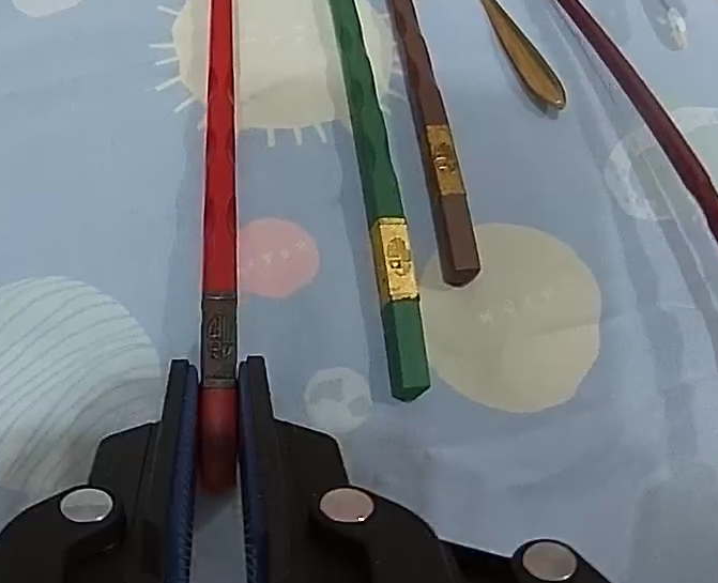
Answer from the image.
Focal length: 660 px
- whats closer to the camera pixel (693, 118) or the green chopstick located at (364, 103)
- I'd say the green chopstick located at (364, 103).
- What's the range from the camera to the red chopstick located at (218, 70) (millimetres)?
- I'd say 159 mm.
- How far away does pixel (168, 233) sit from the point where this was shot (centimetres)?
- About 14 cm.
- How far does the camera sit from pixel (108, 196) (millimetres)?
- The depth is 142 mm.
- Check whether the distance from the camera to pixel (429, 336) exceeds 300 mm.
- no
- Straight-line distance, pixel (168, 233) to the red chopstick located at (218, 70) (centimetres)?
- roughly 5 cm
